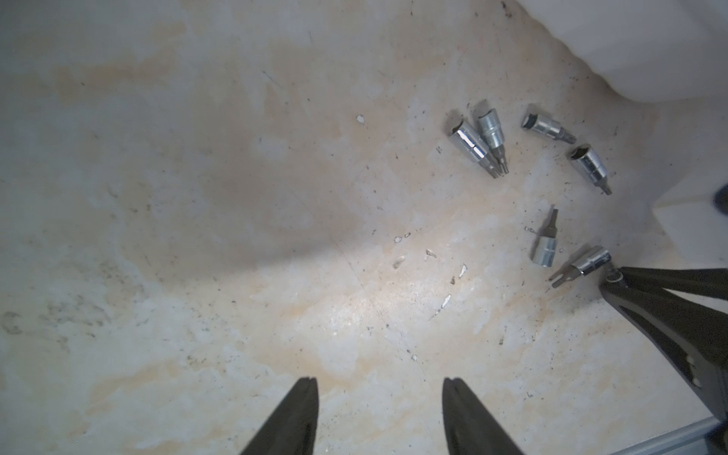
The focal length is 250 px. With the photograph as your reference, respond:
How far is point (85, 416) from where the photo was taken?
0.148 metres

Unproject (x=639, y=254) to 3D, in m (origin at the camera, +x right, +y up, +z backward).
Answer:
(0.191, -0.012, -0.180)

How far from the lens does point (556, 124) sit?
0.139m

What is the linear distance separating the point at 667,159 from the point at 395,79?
7.31 inches

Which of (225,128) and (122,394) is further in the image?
(122,394)

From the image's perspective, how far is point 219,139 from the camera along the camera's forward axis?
0.123 m

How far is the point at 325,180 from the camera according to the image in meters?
0.136

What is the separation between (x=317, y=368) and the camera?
0.535 feet

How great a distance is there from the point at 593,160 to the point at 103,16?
0.246m

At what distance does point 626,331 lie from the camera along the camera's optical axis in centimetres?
19.8

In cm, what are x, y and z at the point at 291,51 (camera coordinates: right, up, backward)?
(-3.6, 8.1, -11.9)

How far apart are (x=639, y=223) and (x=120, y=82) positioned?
12.06 inches

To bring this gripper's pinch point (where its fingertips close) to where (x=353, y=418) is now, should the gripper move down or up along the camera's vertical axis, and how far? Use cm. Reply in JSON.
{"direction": "down", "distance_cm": 6.8}

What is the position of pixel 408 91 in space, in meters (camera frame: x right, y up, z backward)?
(0.020, 0.070, -0.131)

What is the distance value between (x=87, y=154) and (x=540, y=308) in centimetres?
27.0

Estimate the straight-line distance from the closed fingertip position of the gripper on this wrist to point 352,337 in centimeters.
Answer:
6.8

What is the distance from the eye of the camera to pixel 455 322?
0.171m

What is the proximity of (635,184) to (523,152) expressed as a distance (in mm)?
86

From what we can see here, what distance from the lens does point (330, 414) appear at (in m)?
0.173

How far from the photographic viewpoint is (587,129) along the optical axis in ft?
0.495

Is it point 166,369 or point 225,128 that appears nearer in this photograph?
point 225,128

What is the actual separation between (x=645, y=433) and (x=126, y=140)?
0.440 metres

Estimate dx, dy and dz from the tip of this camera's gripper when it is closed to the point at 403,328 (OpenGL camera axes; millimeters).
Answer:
(22, -6, -70)

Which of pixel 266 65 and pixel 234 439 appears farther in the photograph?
pixel 234 439

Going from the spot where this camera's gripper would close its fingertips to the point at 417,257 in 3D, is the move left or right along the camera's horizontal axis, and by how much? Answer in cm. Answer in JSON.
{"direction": "right", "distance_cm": 2.9}
